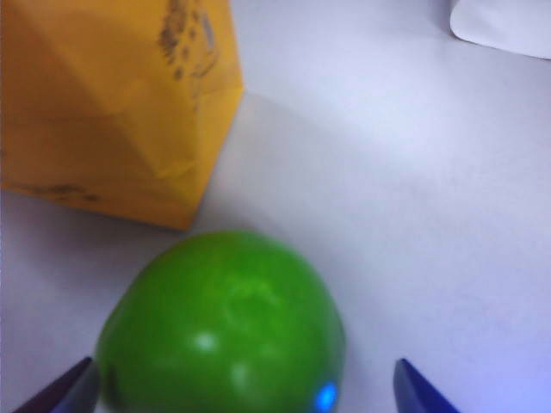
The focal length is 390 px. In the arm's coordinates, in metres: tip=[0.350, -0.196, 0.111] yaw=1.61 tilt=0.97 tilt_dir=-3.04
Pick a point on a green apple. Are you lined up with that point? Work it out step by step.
Green apple: pixel (226, 326)
Where the gripper would land if lowered straight down: (249, 366)
Gap right in the picture ≈ -0.007 m
Gap up in the picture ≈ 0.010 m
Picture right, in the arm's axes = (cos(yaw), sin(yaw)) = (cos(1.61), sin(1.61)) = (-0.039, 0.999)
Picture up, in the arm's axes = (-sin(yaw), cos(yaw)) = (-0.999, -0.039)
Move = gap right × picture right + gap up × picture up = -0.007 × (-0.039, 0.999) + 0.010 × (-0.999, -0.039) = (-0.010, -0.007) m
Target = tip + move = (0.350, -0.196) + (-0.010, -0.007) = (0.340, -0.203) m
Distance to move = √((-0.010)² + (-0.007)²) = 0.012 m
Lined up (within 0.02 m)? 0.012 < 0.02, so yes
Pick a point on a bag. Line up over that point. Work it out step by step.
Bag: pixel (123, 89)
Where the gripper would land if lowered straight down: (249, 366)
Gap right in the picture ≈ -0.035 m
Gap up in the picture ≈ 0.069 m
Picture right, in the arm's axes = (cos(yaw), sin(yaw)) = (cos(1.61), sin(1.61)) = (-0.039, 0.999)
Picture up, in the arm's axes = (-sin(yaw), cos(yaw)) = (-0.999, -0.039)
Move = gap right × picture right + gap up × picture up = -0.035 × (-0.039, 0.999) + 0.069 × (-0.999, -0.039) = (-0.068, -0.038) m
Target = tip + move = (0.350, -0.196) + (-0.068, -0.038) = (0.282, -0.234) m
Distance to move = √((-0.068)² + (-0.038)²) = 0.078 m
Lined up before moving (within 0.02 m)? 0.078 ≥ 0.02, so no
